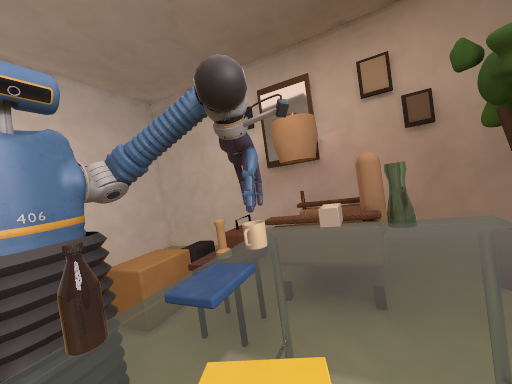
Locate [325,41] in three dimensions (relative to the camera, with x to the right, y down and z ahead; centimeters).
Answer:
(97.3, -210.6, 315.7)

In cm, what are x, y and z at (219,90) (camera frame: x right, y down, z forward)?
(-5.6, -15.4, 34.3)

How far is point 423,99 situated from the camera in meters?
2.686

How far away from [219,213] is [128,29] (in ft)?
9.428

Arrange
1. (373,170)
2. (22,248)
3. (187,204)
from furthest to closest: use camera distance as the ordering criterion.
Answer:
(187,204) > (373,170) > (22,248)

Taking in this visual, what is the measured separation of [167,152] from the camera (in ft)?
15.076

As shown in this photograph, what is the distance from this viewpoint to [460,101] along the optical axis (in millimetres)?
2596

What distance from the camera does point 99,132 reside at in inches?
146.80

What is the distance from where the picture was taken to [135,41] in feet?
9.275

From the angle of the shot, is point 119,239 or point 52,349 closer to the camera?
point 52,349

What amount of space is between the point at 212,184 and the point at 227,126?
3.863m

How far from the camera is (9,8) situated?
2153 millimetres

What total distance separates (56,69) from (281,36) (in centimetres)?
317.3

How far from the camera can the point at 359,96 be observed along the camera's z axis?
3032 millimetres

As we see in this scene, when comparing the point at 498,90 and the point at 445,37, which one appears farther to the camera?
the point at 445,37

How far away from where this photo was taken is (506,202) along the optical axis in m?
2.500

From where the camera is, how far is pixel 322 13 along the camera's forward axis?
2.803m

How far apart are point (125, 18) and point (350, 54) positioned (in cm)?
275.6

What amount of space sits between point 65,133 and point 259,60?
3.112 m

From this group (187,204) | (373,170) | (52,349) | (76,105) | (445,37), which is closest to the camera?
(52,349)

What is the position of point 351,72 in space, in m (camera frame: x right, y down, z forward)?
(1.291, -1.616, 3.050)

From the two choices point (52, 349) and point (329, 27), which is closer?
point (52, 349)

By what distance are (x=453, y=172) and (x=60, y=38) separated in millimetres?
4854
